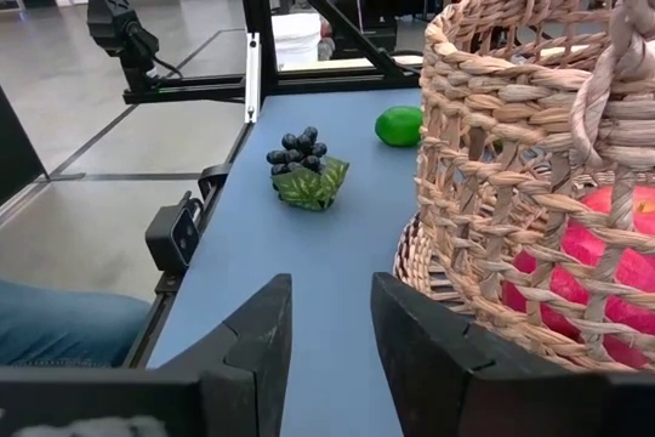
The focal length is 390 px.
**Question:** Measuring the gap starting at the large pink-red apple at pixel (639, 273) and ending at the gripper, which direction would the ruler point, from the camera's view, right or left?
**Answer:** left

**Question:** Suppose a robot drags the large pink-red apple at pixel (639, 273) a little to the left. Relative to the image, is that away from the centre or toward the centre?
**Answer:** toward the centre

